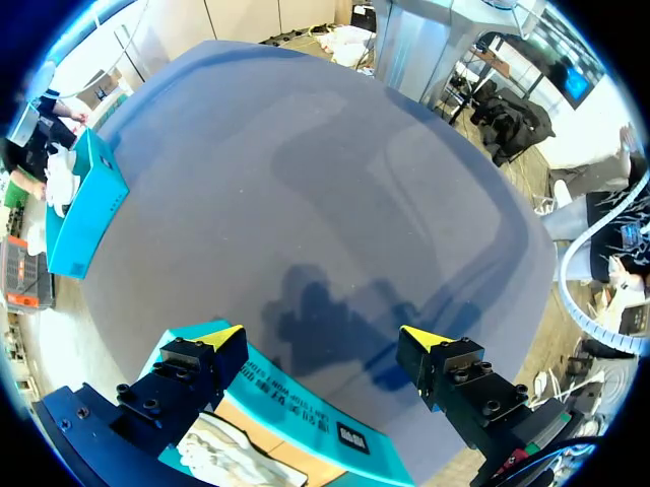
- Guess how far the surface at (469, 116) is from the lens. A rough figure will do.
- approx. 142 centimeters
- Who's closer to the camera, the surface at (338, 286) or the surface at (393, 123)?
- the surface at (338, 286)
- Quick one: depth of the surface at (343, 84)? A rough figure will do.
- approx. 42 centimeters
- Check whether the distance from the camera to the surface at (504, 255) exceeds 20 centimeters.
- yes
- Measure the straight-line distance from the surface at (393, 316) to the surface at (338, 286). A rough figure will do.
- approx. 10 centimeters
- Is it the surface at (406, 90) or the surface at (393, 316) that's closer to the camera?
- the surface at (393, 316)
